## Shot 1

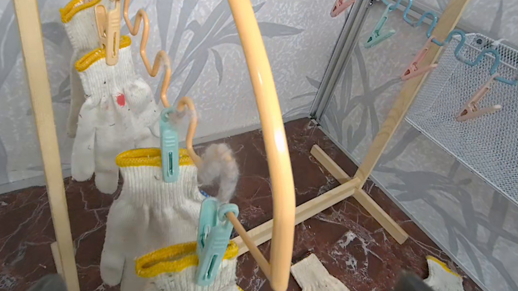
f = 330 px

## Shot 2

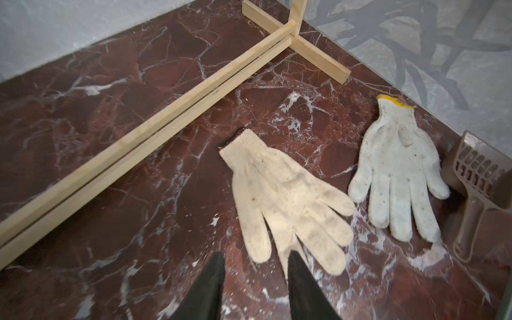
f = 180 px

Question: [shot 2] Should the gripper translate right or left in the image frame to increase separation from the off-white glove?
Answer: left

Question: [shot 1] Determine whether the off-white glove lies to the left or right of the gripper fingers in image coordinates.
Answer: left

